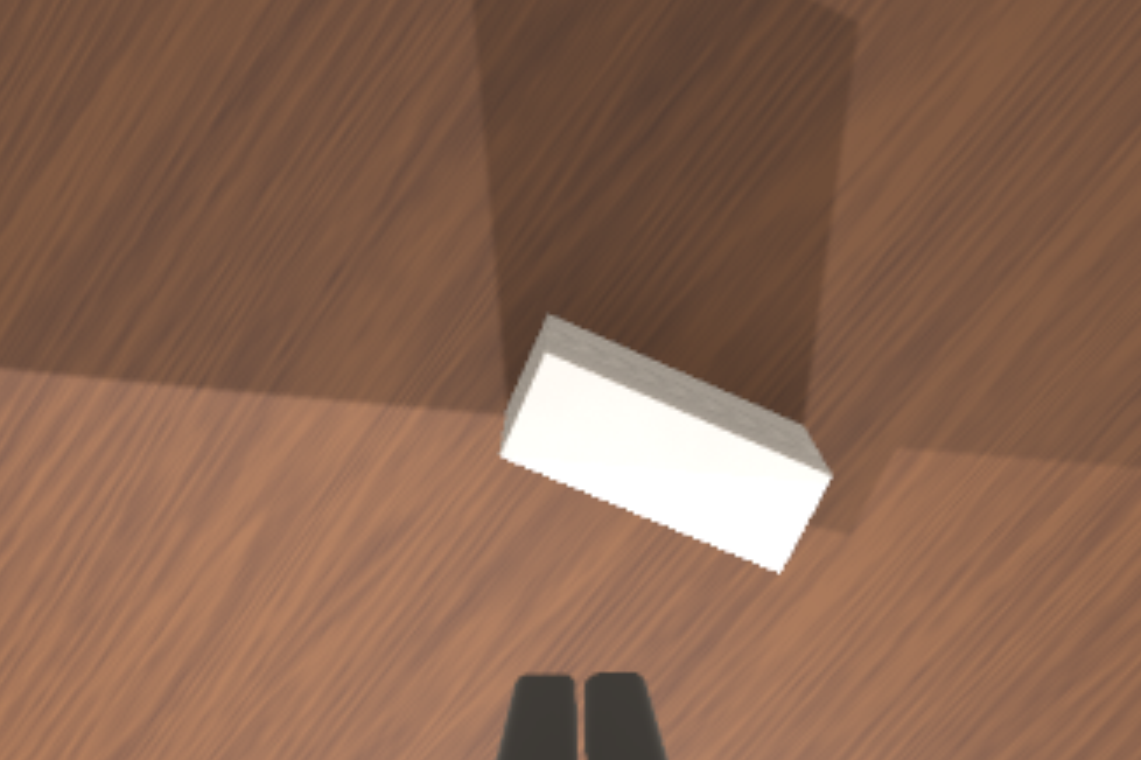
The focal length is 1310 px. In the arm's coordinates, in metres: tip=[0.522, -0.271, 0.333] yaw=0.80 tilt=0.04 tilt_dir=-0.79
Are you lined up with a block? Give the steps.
Block: pixel (663, 446)
Going straight down, the gripper lands at: (575, 296)
Gap right in the image ≈ 0.027 m
Gap up in the image ≈ -0.038 m
Image right, in the arm's axes = (cos(yaw), sin(yaw)) = (cos(0.80), sin(0.80)) = (0.697, 0.717)
Image up, in the arm's axes = (-sin(yaw), cos(yaw)) = (-0.717, 0.697)
Move = gap right × image right + gap up × image up = 0.027 × (0.697, 0.717) + (-0.038) × (-0.717, 0.697) = (0.046, -0.007) m
New position = tip + move = (0.522, -0.271) + (0.046, -0.007) = (0.568, -0.278) m
Length of the move = √(0.046² + (-0.007)²) = 0.047 m
Lined up (within 0.02 m)? 0.047 ≥ 0.02, so no
